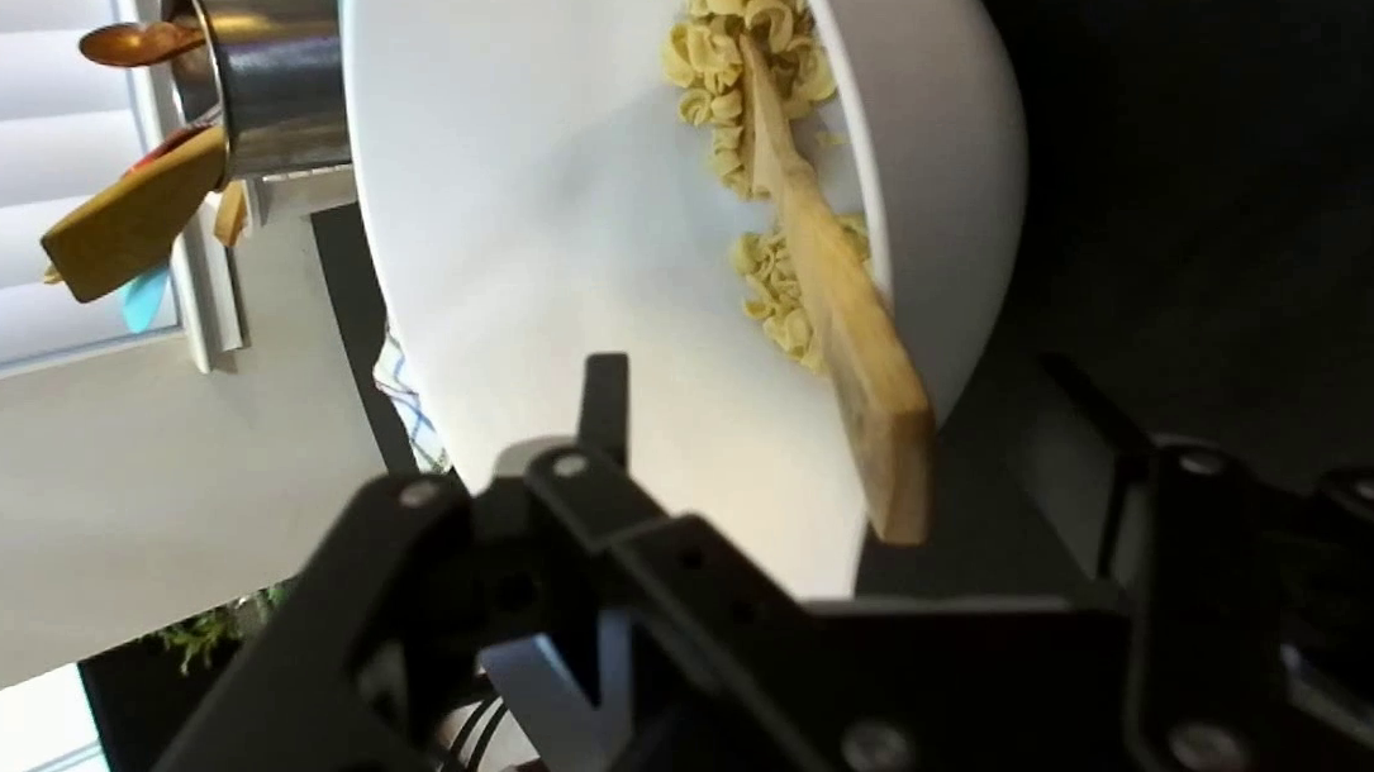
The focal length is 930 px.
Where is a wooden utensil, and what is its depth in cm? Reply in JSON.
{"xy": [109, 242], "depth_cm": 53.8}
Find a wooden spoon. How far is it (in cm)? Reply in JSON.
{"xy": [126, 46], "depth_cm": 61.8}
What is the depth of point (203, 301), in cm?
101.3
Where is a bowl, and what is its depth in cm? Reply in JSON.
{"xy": [554, 219], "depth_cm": 42.6}
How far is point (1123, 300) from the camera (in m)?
0.308
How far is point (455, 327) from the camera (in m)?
0.404
